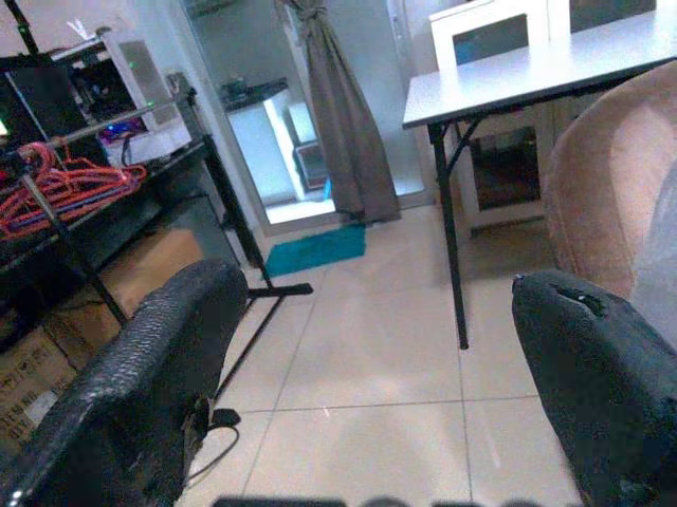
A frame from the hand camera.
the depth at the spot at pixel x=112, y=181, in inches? 41.4 in
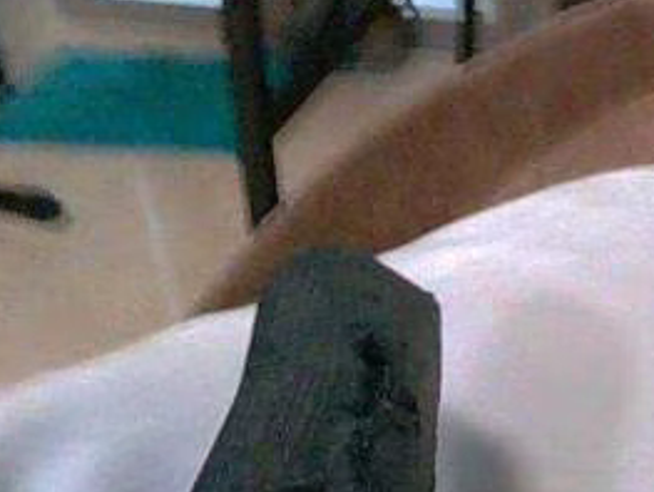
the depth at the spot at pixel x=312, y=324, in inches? 3.1 in
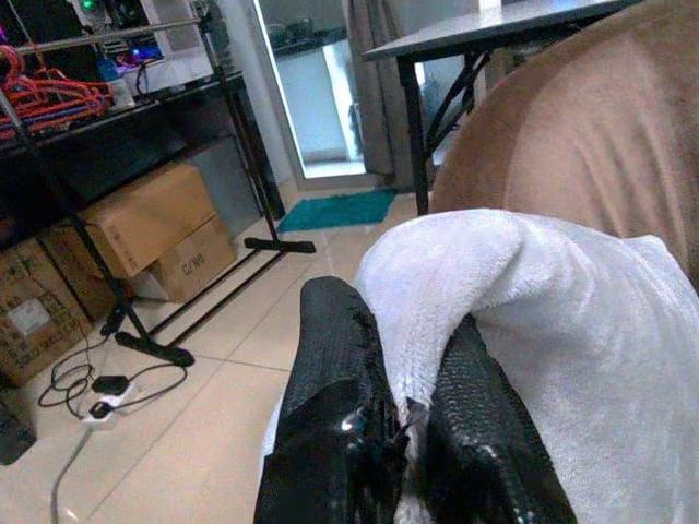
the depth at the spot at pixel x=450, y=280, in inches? 2.7 in
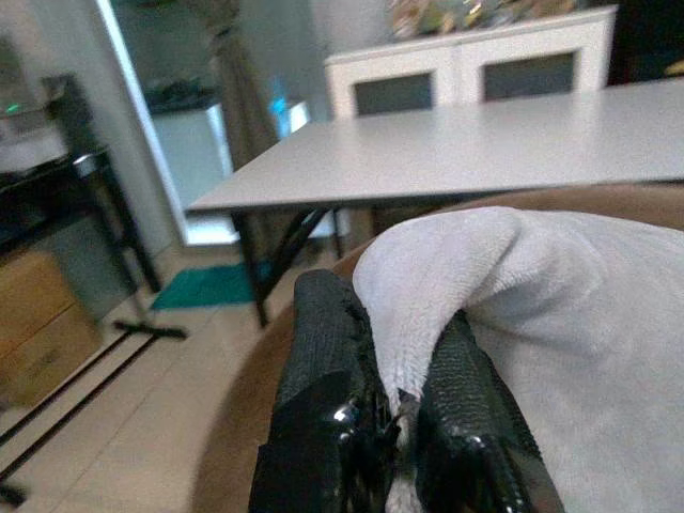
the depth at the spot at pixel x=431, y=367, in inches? 2.4 in
